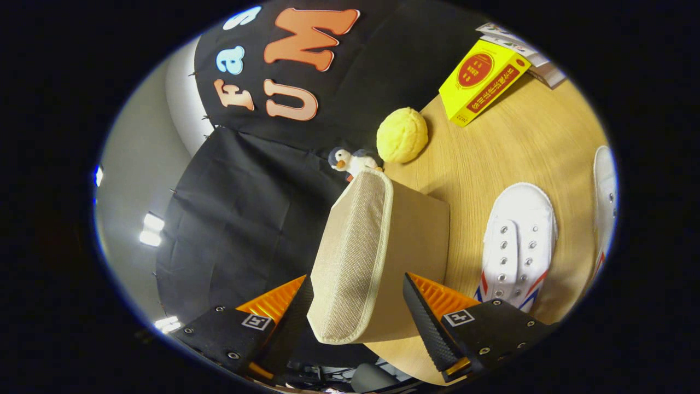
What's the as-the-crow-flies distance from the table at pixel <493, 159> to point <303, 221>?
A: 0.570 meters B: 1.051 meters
B
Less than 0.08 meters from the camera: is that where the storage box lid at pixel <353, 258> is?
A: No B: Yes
A
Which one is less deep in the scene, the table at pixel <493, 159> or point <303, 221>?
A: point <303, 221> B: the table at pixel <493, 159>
B
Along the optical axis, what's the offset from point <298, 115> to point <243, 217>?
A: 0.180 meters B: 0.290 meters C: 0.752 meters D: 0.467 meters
A
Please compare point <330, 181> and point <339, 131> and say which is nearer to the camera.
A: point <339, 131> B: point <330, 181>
A
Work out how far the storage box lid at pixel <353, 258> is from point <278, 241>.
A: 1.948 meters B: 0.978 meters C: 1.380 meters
B
